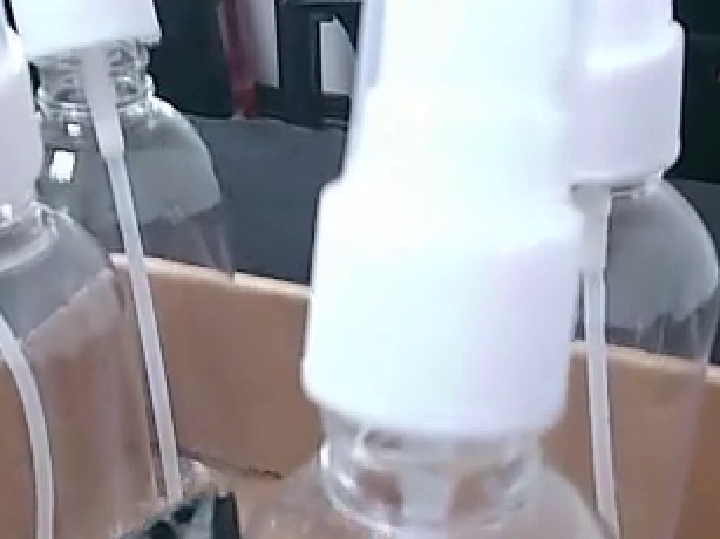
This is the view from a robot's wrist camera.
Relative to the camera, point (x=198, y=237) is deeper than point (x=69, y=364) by 51mm.
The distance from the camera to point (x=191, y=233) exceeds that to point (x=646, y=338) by 55mm.
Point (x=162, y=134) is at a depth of 214mm.
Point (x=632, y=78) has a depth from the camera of 148mm.
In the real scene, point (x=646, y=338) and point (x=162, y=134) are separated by 104mm, point to point.
